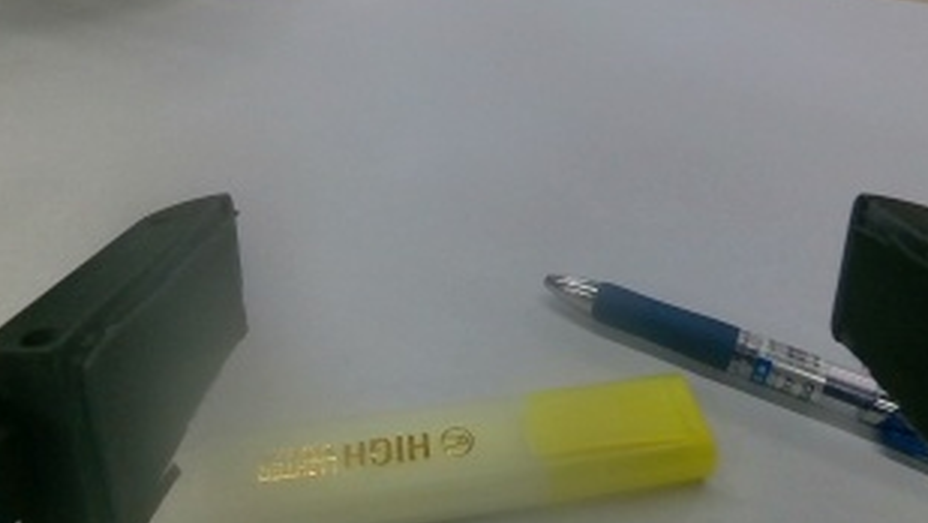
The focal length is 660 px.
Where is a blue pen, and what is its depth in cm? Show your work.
Pixel: (737, 350)
Opposite edges: (751, 384), (770, 340)
Apparent size = sqrt((770 - 751)**2 + (384 - 340)**2) = 48 px
True size ~ 1.2 cm
Distance from the camera = focal length * true size / apparent size = 660 * 1.2 / 48 = 16.5 cm
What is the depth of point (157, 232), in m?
0.08
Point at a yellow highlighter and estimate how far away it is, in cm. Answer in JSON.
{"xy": [569, 443], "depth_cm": 14.3}
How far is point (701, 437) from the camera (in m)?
0.14
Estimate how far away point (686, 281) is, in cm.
20.0
